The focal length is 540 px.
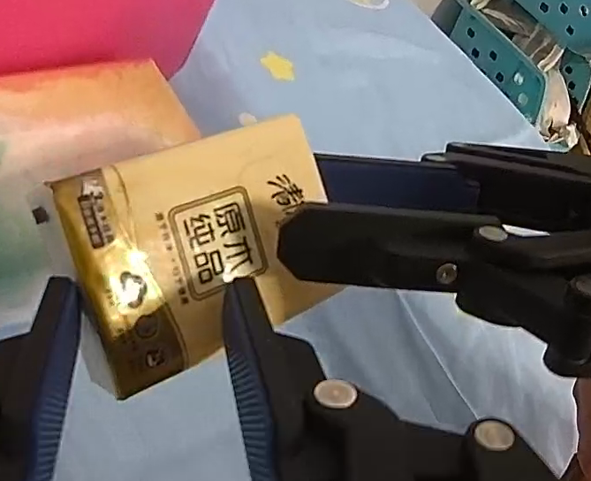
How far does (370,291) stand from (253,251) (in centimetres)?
15.5

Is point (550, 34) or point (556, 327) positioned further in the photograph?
point (550, 34)

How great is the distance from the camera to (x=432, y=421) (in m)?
0.26

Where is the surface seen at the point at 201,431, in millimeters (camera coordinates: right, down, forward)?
(-33, 76, 204)

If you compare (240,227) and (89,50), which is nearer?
(240,227)

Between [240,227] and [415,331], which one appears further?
[415,331]

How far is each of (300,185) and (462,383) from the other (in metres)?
0.18

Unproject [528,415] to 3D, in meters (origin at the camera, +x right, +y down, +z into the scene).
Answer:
(0.141, 0.103, 0.287)

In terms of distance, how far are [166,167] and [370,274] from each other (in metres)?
0.06

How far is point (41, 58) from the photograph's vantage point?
19.6 cm

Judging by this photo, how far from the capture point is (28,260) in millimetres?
158

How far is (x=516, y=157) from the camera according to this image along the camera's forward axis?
0.19m

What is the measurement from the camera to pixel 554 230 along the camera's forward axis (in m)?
0.17

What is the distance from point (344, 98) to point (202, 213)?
252 mm

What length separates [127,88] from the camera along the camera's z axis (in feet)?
0.68

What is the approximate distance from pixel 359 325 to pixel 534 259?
157 millimetres

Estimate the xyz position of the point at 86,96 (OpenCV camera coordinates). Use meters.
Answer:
(-0.080, -0.055, 0.193)

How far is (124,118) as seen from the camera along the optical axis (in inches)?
7.71

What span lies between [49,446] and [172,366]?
5.0 cm

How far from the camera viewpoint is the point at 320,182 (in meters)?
0.15

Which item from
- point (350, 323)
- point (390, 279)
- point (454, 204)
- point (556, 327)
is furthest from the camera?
point (350, 323)

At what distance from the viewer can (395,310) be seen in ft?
0.93

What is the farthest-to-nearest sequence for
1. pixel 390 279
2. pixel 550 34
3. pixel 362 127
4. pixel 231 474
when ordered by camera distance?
pixel 550 34 → pixel 362 127 → pixel 231 474 → pixel 390 279
